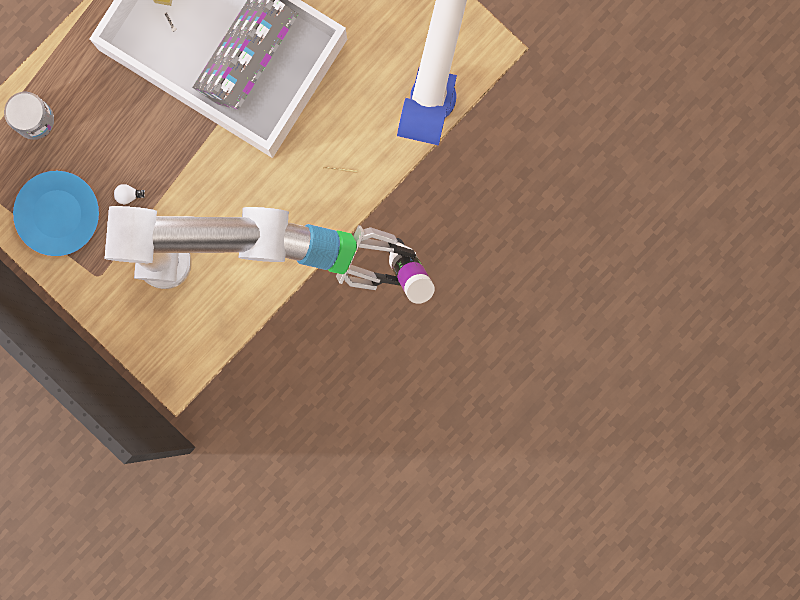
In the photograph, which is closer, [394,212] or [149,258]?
[149,258]

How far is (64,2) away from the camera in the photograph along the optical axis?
4.96 metres

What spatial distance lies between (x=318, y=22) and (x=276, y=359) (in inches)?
45.95

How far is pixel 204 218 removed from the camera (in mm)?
3451

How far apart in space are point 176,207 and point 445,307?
41.80 inches

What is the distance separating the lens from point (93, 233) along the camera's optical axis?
3.99 metres

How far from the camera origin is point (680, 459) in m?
4.90

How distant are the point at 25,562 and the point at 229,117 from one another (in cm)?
137.9

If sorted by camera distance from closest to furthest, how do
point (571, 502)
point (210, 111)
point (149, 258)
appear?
point (149, 258), point (210, 111), point (571, 502)

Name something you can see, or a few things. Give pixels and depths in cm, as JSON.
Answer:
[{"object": "can", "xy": [29, 115], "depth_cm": 391.2}, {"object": "bottle", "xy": [411, 276], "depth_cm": 357.7}]

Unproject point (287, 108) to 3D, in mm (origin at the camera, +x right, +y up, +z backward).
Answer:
(-202, 343, -3901)

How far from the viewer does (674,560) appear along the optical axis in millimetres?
4890

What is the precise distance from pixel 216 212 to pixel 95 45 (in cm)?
37.5

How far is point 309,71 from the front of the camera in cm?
402.3

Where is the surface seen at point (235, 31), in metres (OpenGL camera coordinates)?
(-0.299, 0.487, -3.952)

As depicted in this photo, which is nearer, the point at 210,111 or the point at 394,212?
the point at 210,111

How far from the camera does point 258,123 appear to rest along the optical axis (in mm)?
4018

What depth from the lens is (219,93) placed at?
3.85 m
